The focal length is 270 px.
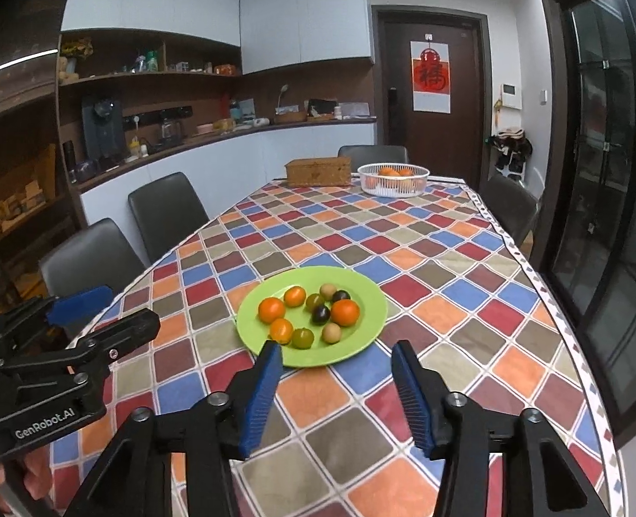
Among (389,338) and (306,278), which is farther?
(306,278)

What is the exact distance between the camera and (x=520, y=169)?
1600mm

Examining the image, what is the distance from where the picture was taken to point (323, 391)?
11.23 inches

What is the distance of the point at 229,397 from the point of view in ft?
0.27

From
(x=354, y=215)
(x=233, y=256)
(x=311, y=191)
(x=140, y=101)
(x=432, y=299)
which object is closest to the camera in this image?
(x=432, y=299)

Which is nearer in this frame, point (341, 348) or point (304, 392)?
point (304, 392)

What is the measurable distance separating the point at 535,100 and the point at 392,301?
2.12 m

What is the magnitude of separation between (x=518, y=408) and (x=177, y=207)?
4.410 ft

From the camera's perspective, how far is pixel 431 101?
6.375 ft

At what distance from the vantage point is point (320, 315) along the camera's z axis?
0.37m

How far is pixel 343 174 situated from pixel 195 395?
2.994 ft

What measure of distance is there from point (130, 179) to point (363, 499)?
1292 mm

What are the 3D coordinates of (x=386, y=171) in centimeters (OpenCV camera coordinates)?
(25.1, -32.6, 97.0)

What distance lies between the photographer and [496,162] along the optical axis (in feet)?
5.94

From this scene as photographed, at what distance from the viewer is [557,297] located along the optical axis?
1.34 m

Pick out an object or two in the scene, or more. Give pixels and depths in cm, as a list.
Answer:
- wicker box (318,171): 102.9 cm
- white basket (393,186): 87.3 cm
- green plate (365,322): 36.2 cm

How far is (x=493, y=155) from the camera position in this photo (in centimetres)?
182.4

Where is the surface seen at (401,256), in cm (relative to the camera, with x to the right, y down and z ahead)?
(16.6, -0.5, 53.2)
